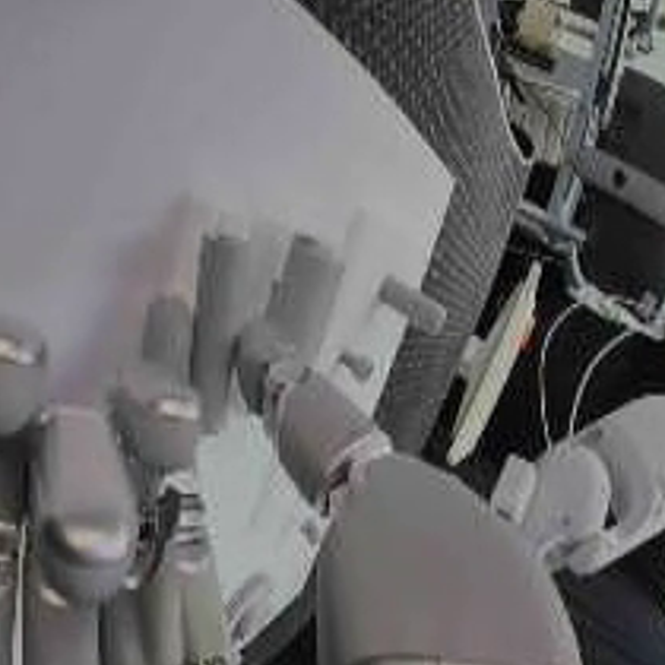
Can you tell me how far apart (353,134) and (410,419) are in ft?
1.300

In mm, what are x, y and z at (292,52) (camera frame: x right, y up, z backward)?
(-11, 84, -149)

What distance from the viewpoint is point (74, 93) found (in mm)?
87

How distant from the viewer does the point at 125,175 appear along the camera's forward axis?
108mm

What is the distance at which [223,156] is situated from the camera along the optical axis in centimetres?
13.7

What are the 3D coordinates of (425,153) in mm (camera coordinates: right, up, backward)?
(65, 97, -283)

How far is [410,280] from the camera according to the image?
337 mm

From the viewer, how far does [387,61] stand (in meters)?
0.208

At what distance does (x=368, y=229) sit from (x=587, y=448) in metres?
0.329

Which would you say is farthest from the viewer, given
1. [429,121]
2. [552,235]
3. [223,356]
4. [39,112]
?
[552,235]

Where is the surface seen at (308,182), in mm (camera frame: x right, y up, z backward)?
(-9, 52, -182)

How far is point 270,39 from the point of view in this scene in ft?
0.452

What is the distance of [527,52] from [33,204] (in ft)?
4.578

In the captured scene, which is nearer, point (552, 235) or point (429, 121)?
point (429, 121)

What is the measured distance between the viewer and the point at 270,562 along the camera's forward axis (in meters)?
0.313

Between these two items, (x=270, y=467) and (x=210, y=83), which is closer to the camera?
(x=210, y=83)

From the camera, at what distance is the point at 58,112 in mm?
86

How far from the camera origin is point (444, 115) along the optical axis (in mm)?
296

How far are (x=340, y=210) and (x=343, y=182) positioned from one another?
12mm

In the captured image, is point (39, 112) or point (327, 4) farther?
point (327, 4)

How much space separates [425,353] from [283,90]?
368 millimetres

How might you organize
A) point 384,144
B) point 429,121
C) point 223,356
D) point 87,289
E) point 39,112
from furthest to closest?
1. point 429,121
2. point 384,144
3. point 223,356
4. point 87,289
5. point 39,112

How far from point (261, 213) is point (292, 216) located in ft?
0.067
